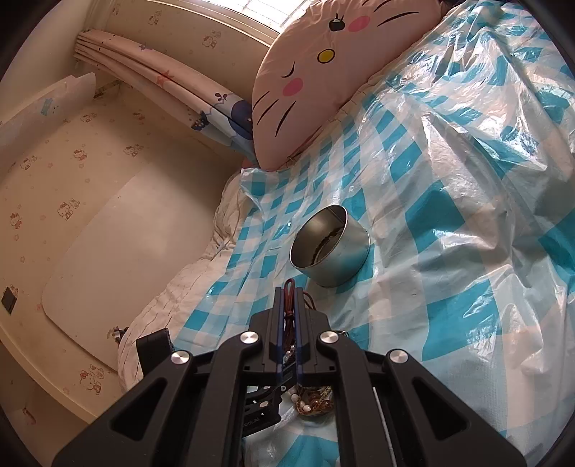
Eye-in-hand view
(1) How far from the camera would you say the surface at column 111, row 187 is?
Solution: 801 millimeters.
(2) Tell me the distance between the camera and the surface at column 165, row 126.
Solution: 1163 millimeters.
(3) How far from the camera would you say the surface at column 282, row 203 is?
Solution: 708 millimeters.
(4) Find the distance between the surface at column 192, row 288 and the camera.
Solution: 573 millimeters.
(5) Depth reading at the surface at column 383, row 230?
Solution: 242 millimeters.
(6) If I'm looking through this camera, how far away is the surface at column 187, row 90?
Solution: 843 millimeters.
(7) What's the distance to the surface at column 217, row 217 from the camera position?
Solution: 977 millimeters.
